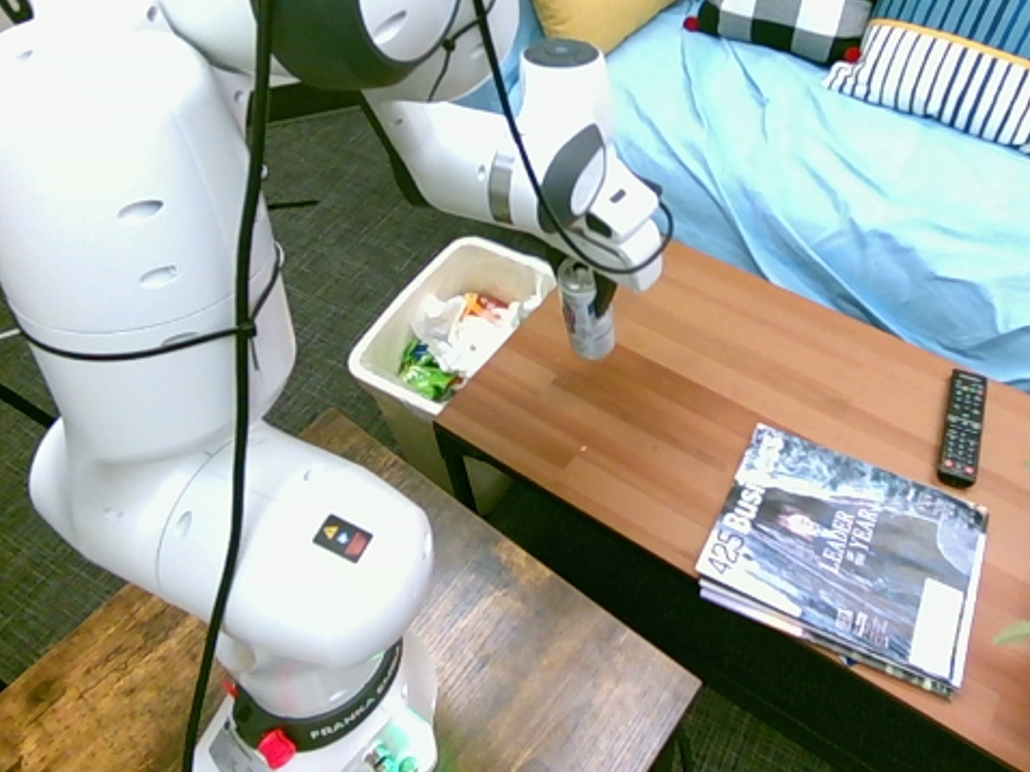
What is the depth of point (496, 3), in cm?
50.9
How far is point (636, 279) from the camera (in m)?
0.870
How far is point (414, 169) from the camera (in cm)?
73.7
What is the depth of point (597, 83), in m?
0.761
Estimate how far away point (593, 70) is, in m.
0.751
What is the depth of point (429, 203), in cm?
76.6
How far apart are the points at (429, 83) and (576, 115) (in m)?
0.226
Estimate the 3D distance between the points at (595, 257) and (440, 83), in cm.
39.6
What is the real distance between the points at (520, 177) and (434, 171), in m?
0.080
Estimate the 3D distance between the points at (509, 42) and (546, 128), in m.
0.185
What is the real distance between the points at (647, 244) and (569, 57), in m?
0.208
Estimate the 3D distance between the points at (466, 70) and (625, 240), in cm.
34.5
